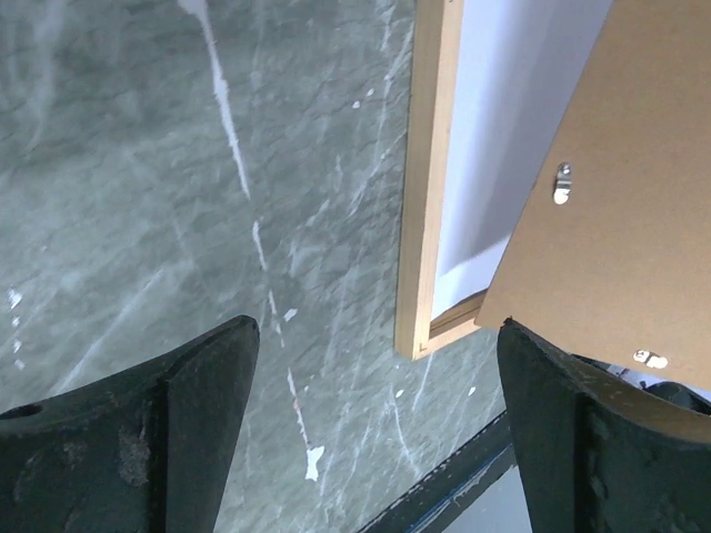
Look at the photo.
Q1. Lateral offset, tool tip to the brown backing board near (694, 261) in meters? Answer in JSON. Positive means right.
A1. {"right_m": 0.180}

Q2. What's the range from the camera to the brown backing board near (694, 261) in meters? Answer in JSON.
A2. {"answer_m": 0.278}

